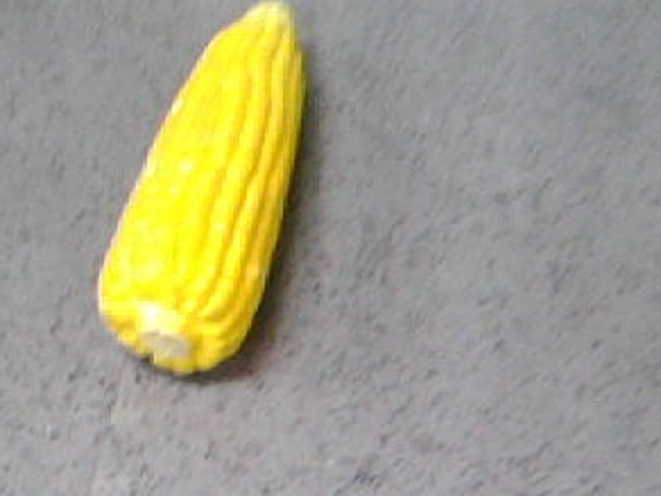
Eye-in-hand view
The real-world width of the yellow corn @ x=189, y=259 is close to 5 cm.
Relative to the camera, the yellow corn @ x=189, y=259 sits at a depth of 34 cm.
